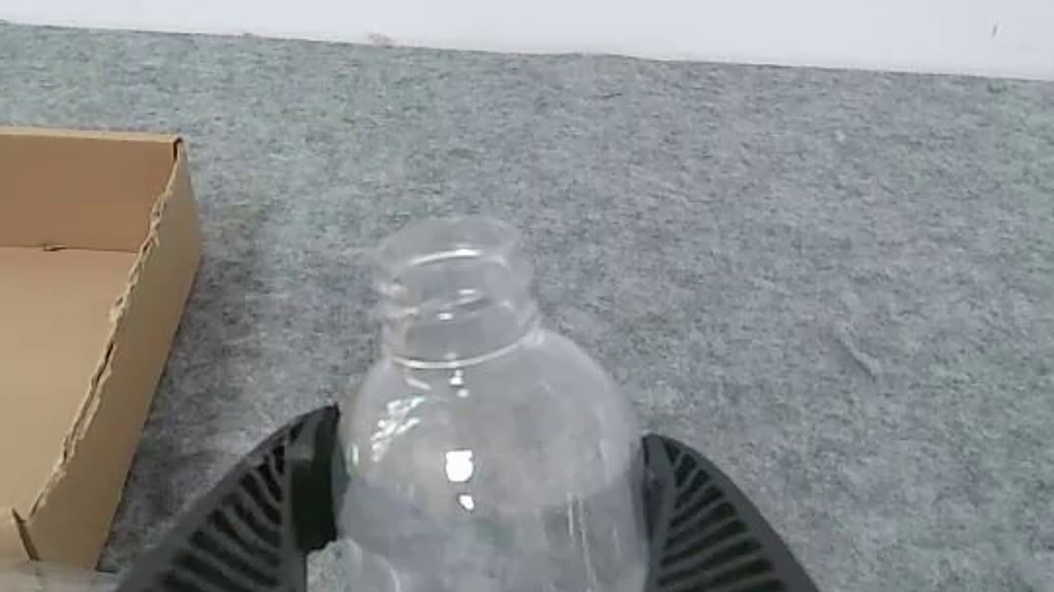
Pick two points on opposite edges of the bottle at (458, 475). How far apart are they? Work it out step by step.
Physical size ≈ 4.1 cm
Edge pixels: (345, 475), (639, 475)
Size in the image = 639 − 345 = 294 px
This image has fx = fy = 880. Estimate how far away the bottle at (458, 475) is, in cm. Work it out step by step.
Distance = focal length × physical size / size in the image = 880 × 4.1 / 294 = 12.3 cm
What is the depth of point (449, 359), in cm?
13.1
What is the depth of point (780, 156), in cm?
41.4
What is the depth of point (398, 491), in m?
0.12
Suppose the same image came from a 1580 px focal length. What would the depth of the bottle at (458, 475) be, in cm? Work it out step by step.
Distance = focal length × physical size / size in the image = 1580 × 4.1 / 294 = 22.0 cm
